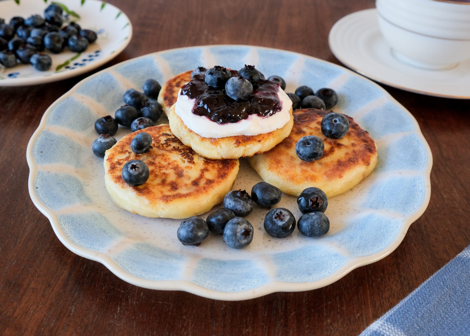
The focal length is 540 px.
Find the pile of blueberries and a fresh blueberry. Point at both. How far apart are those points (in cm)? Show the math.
Pile of blueberries: at (272, 219), depth ≈ 27.5 cm
Fresh blueberry: at (238, 203), depth ≈ 28.0 cm
Difference across the image ≈ 1.9 cm
Depth difference = 28.0 − 27.5 = 0.5 cm
Total distance = √(difference across the image² + depth difference²) = √(1.9² + 0.5²) = 2.0 cm
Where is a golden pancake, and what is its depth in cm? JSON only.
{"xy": [168, 177], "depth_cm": 29.1}
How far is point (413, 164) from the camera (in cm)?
31.1
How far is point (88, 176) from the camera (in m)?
0.314
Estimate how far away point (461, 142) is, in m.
0.358
